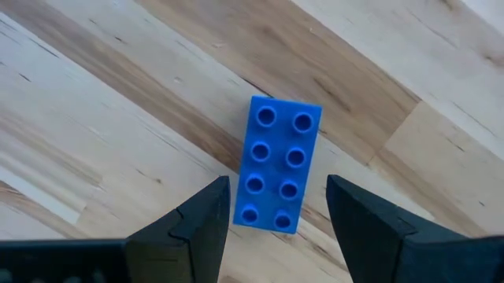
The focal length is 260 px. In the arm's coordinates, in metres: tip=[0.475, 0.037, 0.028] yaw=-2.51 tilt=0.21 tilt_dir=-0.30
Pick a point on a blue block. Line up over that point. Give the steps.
Blue block: at (277, 163)
Going straight down, the gripper lands at: (281, 178)
Gap right in the image ≈ -0.002 m
Gap up in the image ≈ 0.007 m
Image right, in the arm's axes = (cos(yaw), sin(yaw)) = (cos(-2.51), sin(-2.51)) = (-0.807, -0.590)
Image up, in the arm's axes = (-sin(yaw), cos(yaw)) = (0.590, -0.807)
Move = gap right × image right + gap up × image up = -0.002 × (-0.807, -0.590) + 0.007 × (0.590, -0.807) = (0.006, -0.004) m
Goal = tip + move = (0.475, 0.037) + (0.006, -0.004) = (0.481, 0.033) m
Length of the move = √(0.006² + (-0.004)²) = 0.007 m
Lined up before the move (within 0.02 m)? 0.007 < 0.02, so yes
